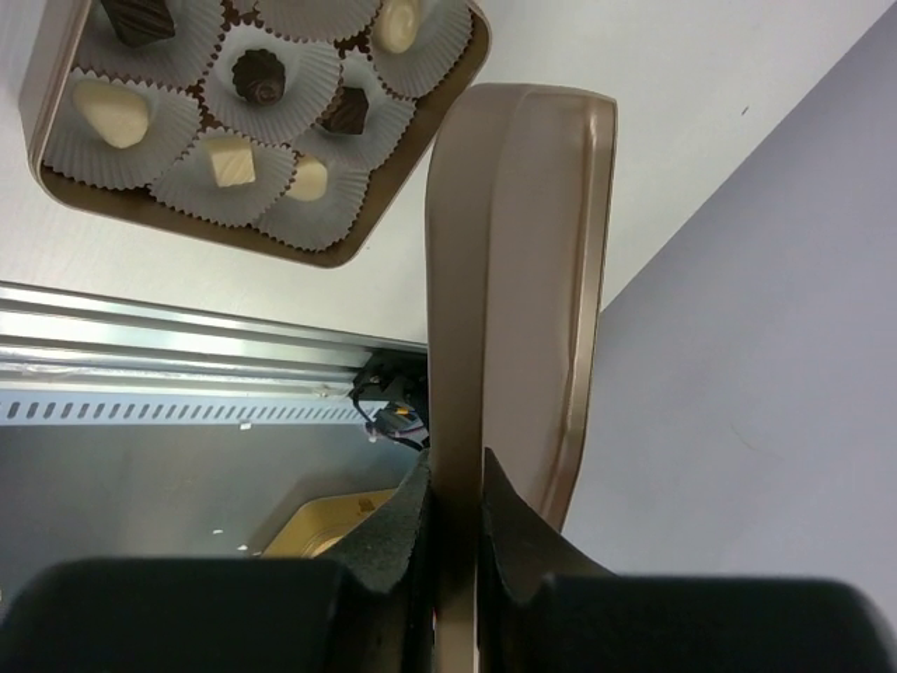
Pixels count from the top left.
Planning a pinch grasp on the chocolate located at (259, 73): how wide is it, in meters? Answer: Something like 0.028 meters.
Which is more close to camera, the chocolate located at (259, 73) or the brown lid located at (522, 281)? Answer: The brown lid sits closer.
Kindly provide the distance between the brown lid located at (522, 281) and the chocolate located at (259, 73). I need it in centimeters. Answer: roughly 22.2 centimeters
